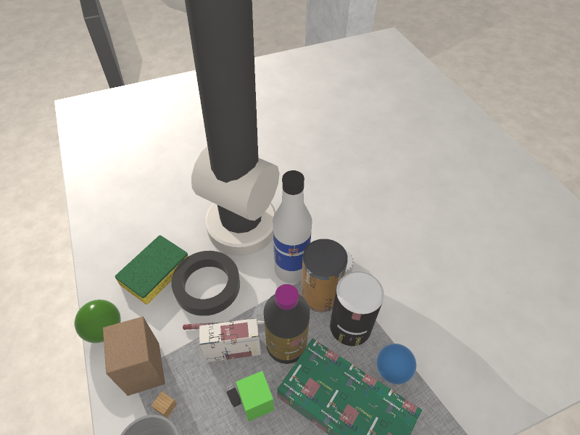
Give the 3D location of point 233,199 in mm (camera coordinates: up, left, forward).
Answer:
(28, 88, 673)

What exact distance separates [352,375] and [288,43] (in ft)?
7.57

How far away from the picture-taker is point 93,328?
2.084ft

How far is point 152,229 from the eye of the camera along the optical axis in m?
0.82

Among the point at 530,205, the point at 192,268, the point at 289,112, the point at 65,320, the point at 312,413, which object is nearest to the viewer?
the point at 312,413

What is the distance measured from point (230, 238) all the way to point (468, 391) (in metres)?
0.45

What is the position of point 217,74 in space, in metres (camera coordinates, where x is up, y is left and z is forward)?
(0.174, 0.088, 0.525)

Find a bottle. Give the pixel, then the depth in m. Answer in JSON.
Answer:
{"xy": [291, 229], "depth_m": 0.633}

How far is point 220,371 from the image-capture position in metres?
0.65

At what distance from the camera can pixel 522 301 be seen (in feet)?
2.40

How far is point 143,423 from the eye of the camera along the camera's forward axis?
1.704 feet

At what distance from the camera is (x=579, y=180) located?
1.88 meters

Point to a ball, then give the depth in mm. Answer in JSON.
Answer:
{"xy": [396, 364], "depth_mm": 605}

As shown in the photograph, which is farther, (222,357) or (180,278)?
(180,278)

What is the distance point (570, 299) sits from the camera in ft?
2.40

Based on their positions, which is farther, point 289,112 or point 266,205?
point 289,112

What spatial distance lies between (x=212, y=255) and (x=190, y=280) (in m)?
0.06

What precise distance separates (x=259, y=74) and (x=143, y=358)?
2.630ft

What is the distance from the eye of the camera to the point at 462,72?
7.788ft
